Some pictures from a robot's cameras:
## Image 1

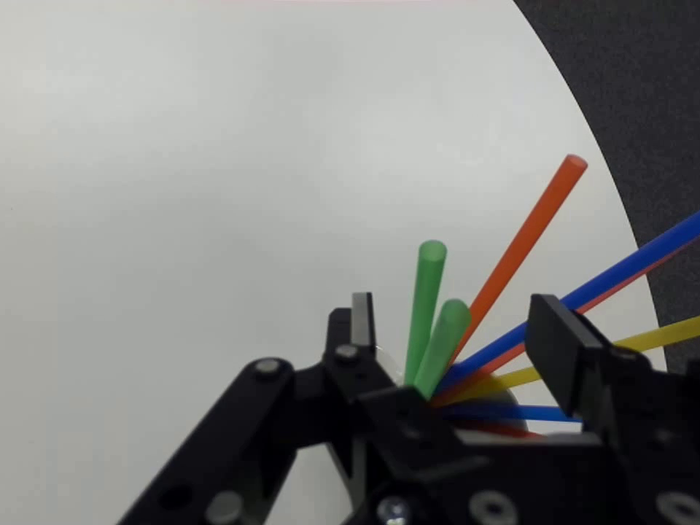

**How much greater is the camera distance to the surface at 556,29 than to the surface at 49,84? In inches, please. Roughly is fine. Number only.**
58

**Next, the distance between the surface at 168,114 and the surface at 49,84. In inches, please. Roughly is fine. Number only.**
3

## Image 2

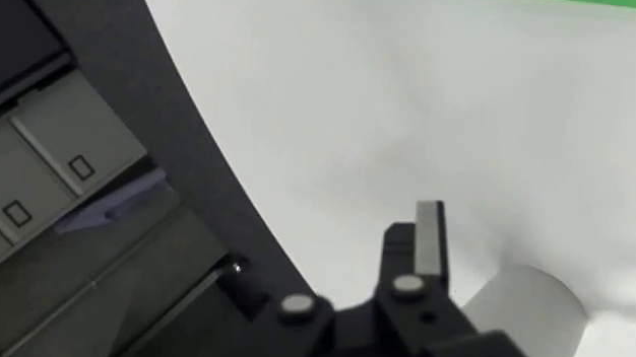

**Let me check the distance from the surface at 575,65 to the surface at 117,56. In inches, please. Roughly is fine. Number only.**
106

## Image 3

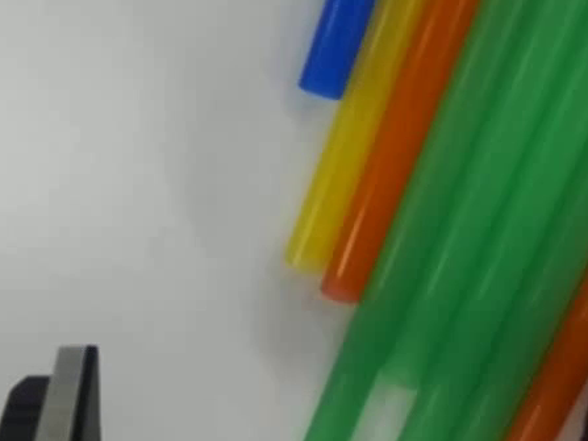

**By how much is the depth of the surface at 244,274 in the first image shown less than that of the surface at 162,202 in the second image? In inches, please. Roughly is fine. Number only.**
123

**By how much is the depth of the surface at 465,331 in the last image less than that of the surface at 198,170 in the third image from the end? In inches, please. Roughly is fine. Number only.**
8

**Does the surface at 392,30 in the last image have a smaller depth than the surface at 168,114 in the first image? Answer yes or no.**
yes

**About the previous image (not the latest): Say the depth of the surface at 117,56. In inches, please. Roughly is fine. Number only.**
110

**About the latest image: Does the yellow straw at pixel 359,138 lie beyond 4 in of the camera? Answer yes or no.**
yes

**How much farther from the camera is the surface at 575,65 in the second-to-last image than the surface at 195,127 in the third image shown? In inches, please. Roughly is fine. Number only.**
5

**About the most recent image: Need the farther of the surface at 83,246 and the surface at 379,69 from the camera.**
surface at 83,246

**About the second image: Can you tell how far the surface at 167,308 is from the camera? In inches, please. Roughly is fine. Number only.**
136

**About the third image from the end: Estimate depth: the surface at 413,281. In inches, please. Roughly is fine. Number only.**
16

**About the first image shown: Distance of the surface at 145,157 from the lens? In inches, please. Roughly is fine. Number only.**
13

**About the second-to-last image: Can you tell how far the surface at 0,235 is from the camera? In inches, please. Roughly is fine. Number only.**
122

